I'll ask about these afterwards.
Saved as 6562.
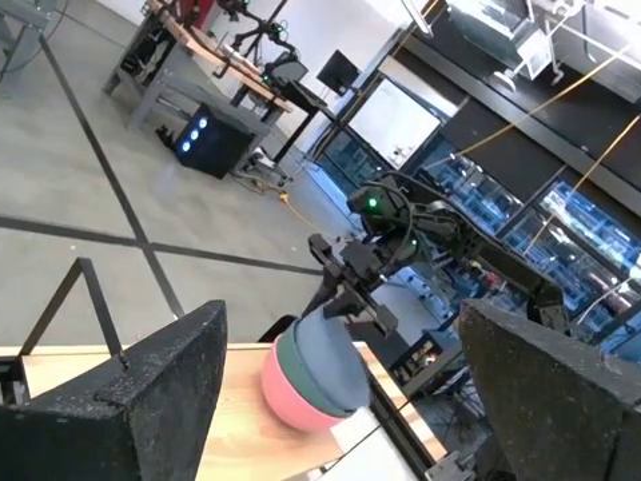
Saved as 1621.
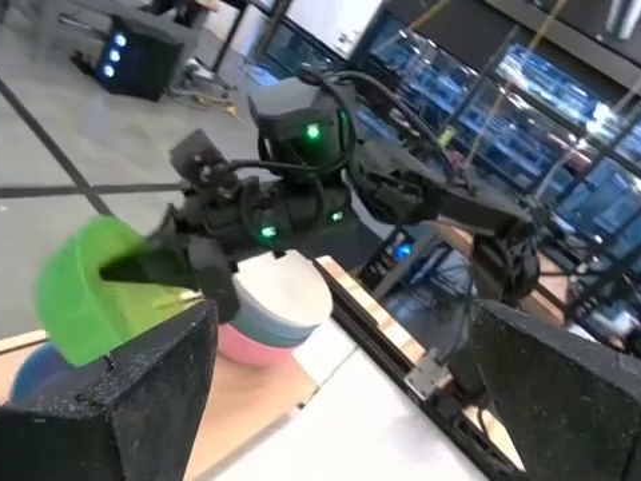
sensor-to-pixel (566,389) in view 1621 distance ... 0.07 m.
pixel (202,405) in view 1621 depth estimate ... 0.09 m.
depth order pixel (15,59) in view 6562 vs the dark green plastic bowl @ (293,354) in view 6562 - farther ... Pixel (15,59) in view 6562.
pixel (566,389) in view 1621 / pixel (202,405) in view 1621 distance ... 0.07 m.
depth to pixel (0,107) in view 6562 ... 2.26 m.
